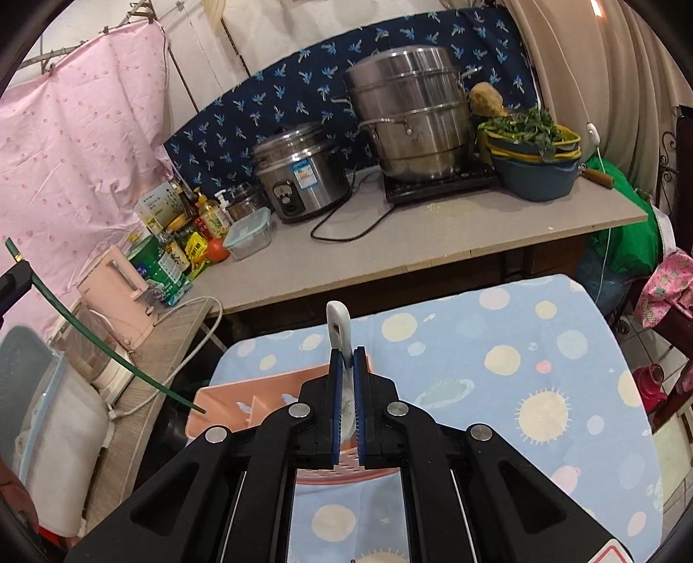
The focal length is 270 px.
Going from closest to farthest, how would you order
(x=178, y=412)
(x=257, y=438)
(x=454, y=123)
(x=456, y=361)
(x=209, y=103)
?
(x=257, y=438)
(x=456, y=361)
(x=454, y=123)
(x=178, y=412)
(x=209, y=103)

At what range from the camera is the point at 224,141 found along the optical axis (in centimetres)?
84.3

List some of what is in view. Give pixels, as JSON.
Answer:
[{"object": "white spoon", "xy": [340, 325]}]

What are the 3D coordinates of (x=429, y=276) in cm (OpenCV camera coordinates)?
(17.2, -3.1, 54.9)

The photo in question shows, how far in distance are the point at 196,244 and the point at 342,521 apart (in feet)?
2.930

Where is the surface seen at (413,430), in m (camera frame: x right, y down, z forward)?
(0.018, 0.038, 0.065)

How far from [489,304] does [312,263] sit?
35.5cm

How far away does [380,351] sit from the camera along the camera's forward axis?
1.216 ft

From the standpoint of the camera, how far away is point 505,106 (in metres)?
0.585

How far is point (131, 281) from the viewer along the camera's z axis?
52.3 centimetres

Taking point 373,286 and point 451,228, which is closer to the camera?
point 451,228

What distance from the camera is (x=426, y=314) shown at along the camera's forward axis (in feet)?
1.275

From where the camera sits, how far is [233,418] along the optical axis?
0.252m

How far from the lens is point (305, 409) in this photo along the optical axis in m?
0.076

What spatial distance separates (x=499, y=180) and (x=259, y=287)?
23.77 inches

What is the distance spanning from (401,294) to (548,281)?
0.309 metres

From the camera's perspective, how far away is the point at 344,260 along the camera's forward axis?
0.520 meters

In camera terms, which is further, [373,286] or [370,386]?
[373,286]
